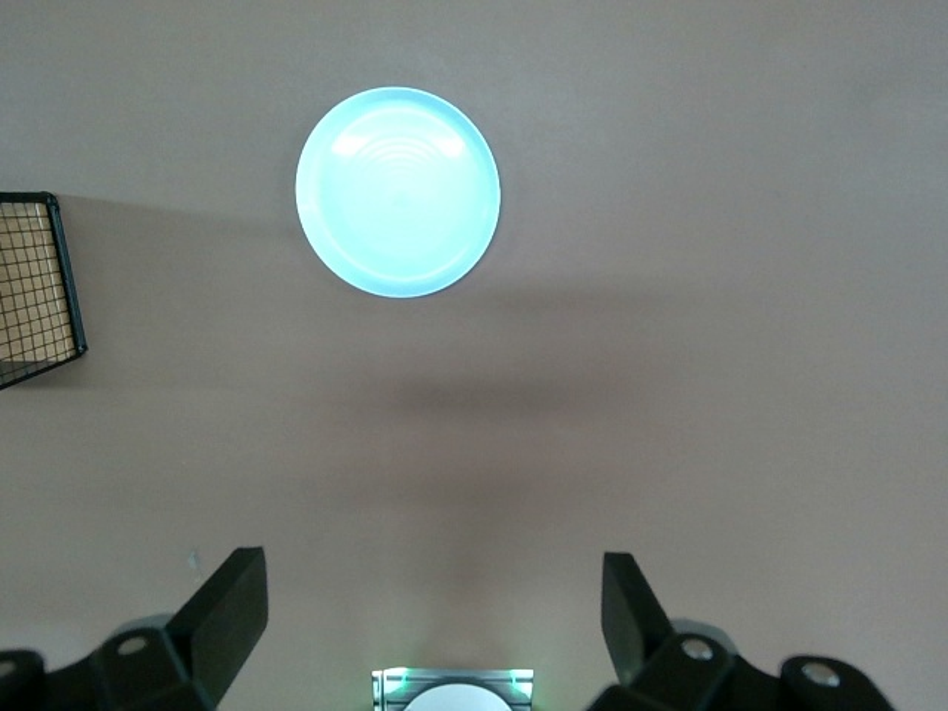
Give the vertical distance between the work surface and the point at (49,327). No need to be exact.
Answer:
roughly 2 cm
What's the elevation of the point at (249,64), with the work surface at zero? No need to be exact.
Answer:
roughly 0 cm
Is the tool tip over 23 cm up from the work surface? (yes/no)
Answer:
yes
